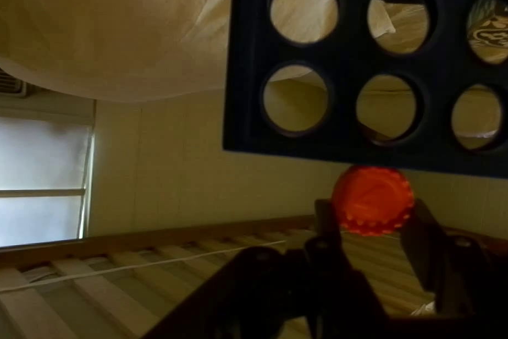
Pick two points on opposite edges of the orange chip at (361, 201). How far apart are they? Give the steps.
Real size ≈ 3.3 cm
Edge pixels: (331, 201), (414, 201)
Apparent size = 414 - 331 = 83 px
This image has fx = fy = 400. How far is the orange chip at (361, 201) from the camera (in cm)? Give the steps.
Depth = focal length · real size / apparent size = 400 · 3.3 / 83 = 15.9 cm
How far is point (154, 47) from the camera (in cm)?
42.5
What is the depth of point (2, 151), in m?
1.069
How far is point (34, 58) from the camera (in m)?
0.435
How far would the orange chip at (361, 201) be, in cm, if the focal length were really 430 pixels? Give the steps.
Depth = focal length · real size / apparent size = 430 · 3.3 / 83 = 17.1 cm
